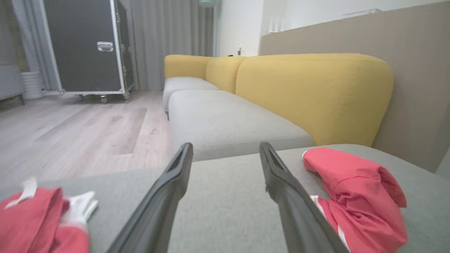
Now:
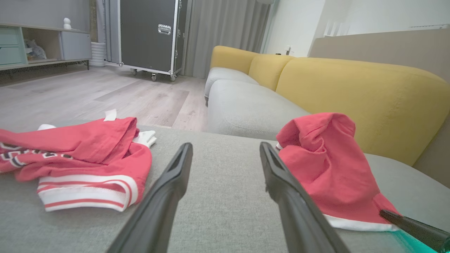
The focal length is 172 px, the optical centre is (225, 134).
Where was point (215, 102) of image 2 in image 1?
[175, 118]
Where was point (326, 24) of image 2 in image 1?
[269, 21]
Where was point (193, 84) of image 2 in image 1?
[150, 99]
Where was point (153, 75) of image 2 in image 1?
[102, 97]
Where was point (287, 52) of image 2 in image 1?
[239, 53]
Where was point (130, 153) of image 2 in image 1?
[57, 243]
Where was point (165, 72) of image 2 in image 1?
[116, 92]
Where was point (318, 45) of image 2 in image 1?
[266, 42]
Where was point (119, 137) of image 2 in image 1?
[36, 226]
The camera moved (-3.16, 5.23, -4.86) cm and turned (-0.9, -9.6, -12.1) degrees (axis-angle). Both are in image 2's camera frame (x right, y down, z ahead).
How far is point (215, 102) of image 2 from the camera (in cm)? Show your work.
In image 1: (175, 118)
Lens distortion: small
Without the rotation = (175, 118) rotated by (0.9, 9.6, 12.1) degrees = (209, 109)
Shift in y = 109 - 102 = 7 px, too small to triangulate
Depth: about 96.9 cm
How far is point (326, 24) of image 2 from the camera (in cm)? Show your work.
In image 1: (269, 21)
Lens distortion: small
Without the rotation = (269, 21) rotated by (0.9, 9.6, 12.1) degrees = (328, 25)
Shift in x = 328 - 326 = 2 px, too small to triangulate
Depth: about 163.5 cm
